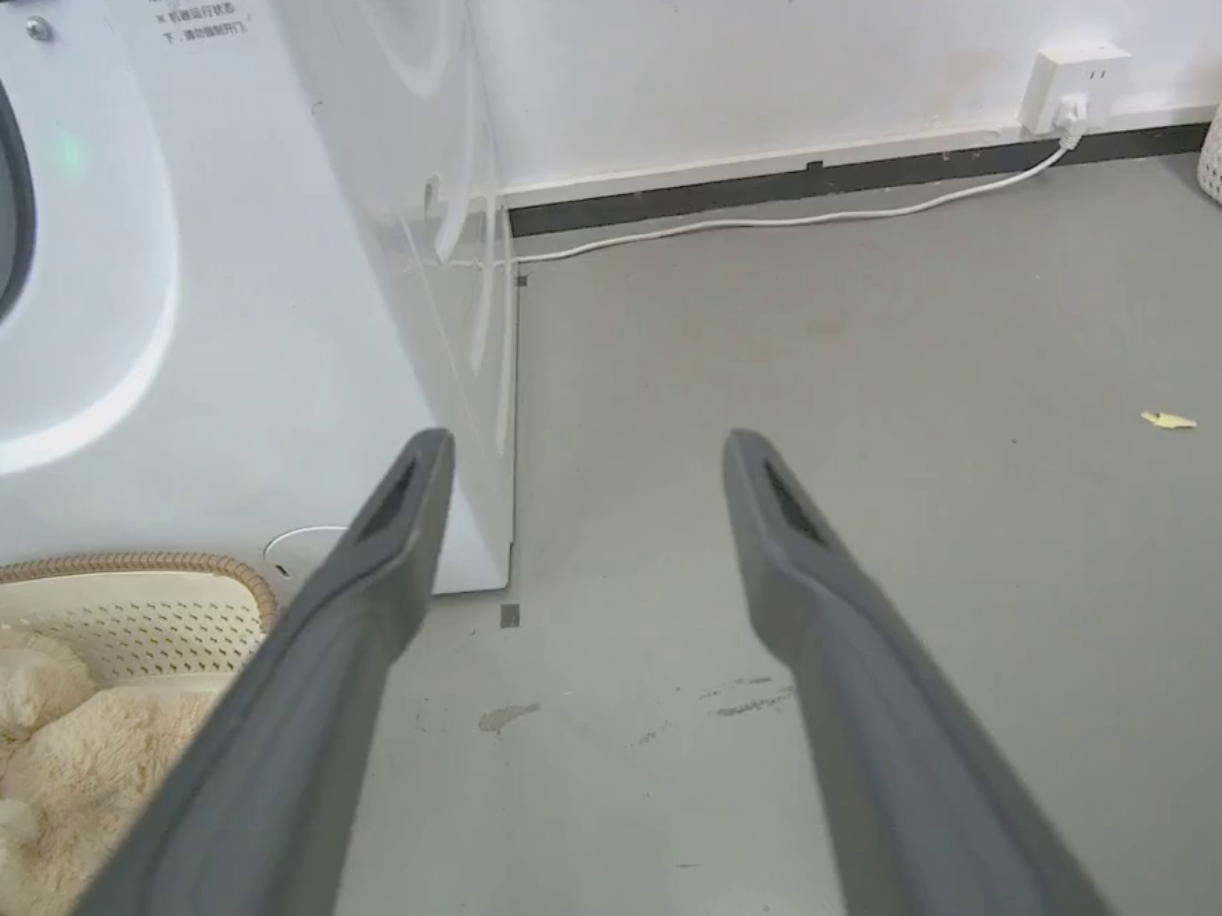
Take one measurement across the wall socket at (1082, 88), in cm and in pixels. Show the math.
True size ~ 11.1 cm
Edges: (1027, 91), (1126, 86)
Size in the image = sqrt((1126 - 1027)**2 + (91 - 86)**2) = 99 px
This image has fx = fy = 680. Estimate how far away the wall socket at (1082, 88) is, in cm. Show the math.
Distance = focal length * true size / size in the image = 680 * 11.1 / 99 = 76.2 cm
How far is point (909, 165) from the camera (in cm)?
84.2
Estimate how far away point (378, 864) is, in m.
0.449
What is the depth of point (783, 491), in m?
0.098
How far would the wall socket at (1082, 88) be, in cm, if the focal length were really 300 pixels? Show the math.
Distance = focal length * true size / size in the image = 300 * 11.1 / 99 = 33.6 cm
